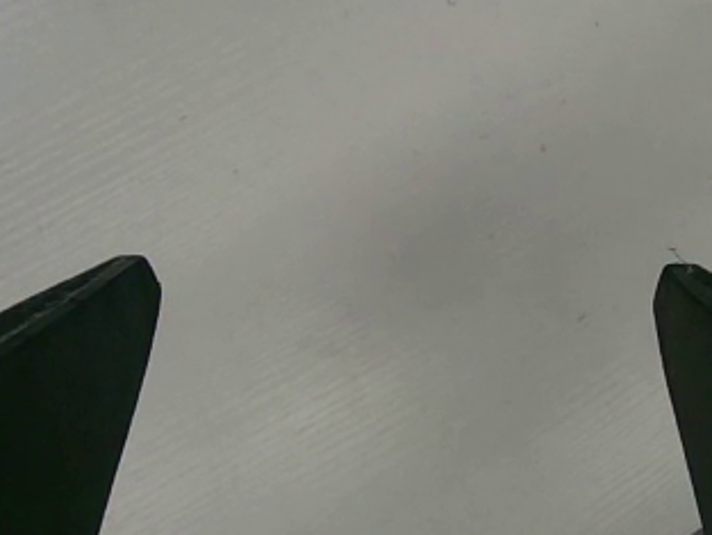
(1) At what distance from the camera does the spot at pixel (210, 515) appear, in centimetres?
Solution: 35.1
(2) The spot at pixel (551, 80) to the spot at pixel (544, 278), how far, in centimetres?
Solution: 7.9
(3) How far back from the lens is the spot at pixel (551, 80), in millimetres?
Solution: 337
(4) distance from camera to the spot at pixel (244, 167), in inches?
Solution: 12.7
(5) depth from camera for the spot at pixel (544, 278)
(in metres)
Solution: 0.355
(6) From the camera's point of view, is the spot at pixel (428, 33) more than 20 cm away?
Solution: yes
